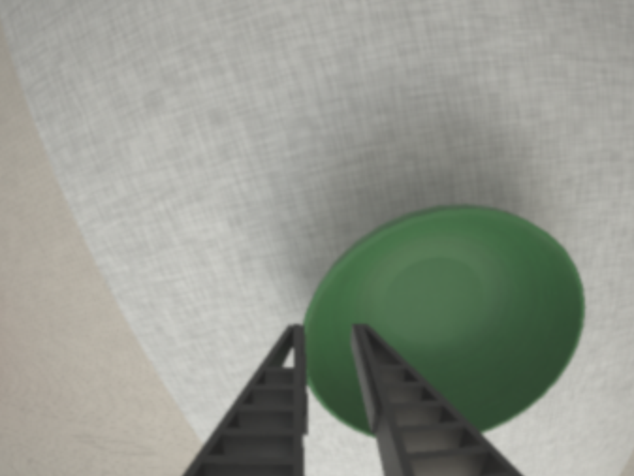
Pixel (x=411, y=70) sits 22 centimetres from the camera.
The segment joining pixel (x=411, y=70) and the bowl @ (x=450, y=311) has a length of 16 centimetres.
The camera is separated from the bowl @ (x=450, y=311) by 28 centimetres.
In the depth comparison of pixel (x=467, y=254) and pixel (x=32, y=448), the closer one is pixel (x=467, y=254).
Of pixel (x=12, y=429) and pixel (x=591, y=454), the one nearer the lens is pixel (x=591, y=454).
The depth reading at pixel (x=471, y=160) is 24 centimetres.
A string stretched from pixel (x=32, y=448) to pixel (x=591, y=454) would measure 284 centimetres.
